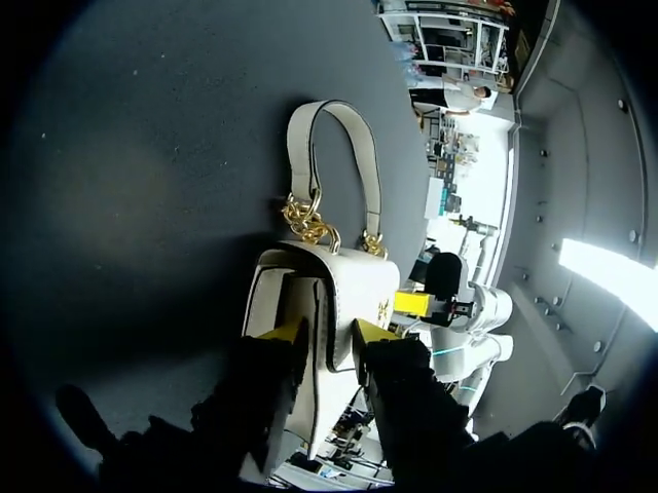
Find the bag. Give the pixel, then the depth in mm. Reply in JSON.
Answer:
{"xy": [335, 282], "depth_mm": 94}

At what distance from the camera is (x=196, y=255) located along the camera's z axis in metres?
0.080

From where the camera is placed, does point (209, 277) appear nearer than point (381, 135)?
Yes

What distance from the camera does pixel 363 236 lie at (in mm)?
263

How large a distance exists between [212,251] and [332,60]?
0.535 feet

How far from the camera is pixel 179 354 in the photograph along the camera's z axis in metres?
0.074

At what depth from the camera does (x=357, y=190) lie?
22.1cm

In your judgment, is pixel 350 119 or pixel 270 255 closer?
pixel 270 255

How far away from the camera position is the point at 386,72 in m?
0.233

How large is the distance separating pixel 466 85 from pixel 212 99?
4850mm

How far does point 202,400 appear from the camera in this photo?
0.085 metres

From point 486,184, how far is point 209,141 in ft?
20.936

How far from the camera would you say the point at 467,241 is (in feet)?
7.308

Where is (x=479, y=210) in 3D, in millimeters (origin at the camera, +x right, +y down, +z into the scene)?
(4013, -915, 4745)

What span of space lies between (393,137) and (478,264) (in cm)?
146.7

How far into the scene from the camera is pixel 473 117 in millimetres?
4077

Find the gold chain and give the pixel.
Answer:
(305, 220)

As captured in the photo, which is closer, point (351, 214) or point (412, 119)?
point (351, 214)

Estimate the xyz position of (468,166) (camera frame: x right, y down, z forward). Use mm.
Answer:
(3693, -2054, 4648)
